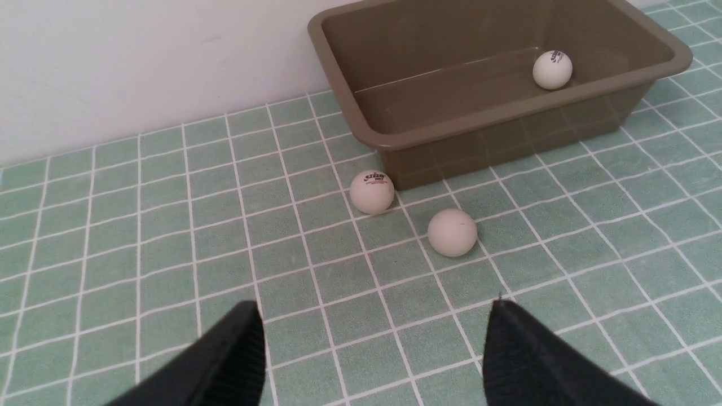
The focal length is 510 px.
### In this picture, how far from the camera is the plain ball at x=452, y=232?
~40.3 centimetres.

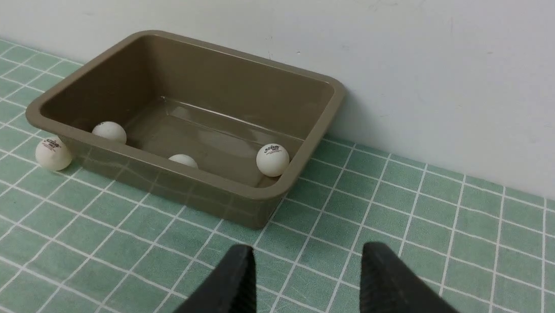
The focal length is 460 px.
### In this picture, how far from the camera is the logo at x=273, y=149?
~54.9 centimetres.

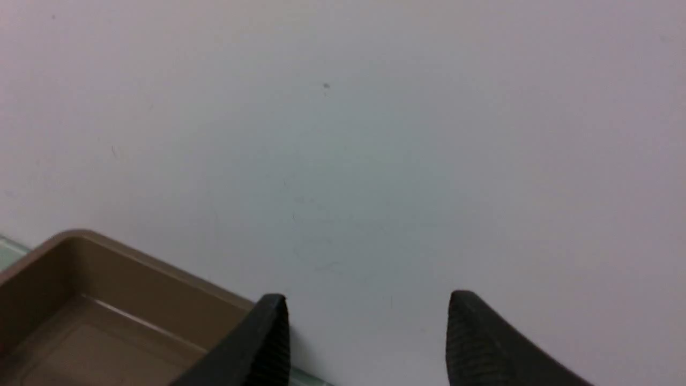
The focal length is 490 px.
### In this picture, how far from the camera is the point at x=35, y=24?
~45.0 centimetres.

